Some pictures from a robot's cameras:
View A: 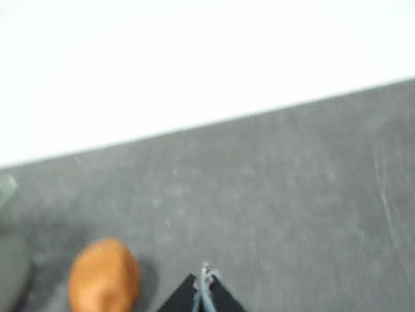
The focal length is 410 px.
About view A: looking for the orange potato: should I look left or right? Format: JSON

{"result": "left"}

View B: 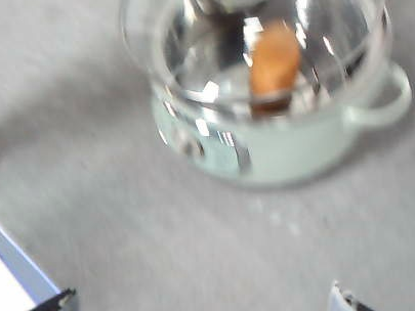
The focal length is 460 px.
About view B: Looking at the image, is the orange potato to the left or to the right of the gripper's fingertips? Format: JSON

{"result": "right"}

